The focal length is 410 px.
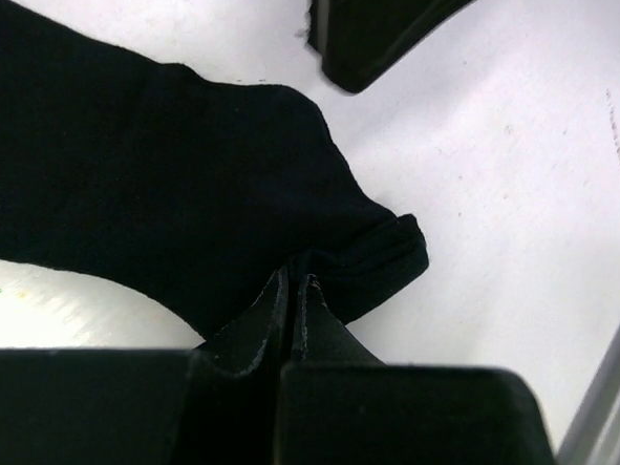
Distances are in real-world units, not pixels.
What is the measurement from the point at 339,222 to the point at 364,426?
0.132m

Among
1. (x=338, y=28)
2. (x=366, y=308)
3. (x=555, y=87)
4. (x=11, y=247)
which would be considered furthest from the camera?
(x=555, y=87)

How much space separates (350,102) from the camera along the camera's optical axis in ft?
0.621

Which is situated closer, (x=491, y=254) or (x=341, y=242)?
(x=341, y=242)

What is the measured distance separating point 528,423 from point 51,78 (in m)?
0.169

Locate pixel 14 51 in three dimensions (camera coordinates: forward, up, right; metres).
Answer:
(0.141, 0.062, -0.101)

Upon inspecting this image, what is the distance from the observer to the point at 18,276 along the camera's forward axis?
0.133 meters

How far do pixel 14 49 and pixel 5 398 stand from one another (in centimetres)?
15.3

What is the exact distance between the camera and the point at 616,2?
0.912 feet

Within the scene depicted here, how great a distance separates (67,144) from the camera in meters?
0.141

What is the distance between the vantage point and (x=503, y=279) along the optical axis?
7.81 inches

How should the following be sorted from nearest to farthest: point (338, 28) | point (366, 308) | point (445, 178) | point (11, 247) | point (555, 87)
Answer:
point (338, 28) < point (11, 247) < point (366, 308) < point (445, 178) < point (555, 87)

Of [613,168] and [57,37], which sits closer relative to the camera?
[57,37]

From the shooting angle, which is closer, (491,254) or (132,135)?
(132,135)

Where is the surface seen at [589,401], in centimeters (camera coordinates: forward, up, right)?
(20.2, -8.5, 14.0)

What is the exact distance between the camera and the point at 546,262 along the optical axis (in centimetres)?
21.0

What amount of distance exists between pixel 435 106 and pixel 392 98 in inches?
0.98

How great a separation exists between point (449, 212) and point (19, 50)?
183 mm

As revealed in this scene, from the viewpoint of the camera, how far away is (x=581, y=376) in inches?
8.03

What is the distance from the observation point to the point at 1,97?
0.448 ft

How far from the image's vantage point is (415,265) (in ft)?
0.545

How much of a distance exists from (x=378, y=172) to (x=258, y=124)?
0.058 m

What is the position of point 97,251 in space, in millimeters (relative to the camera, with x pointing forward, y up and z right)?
(138, -6, -72)
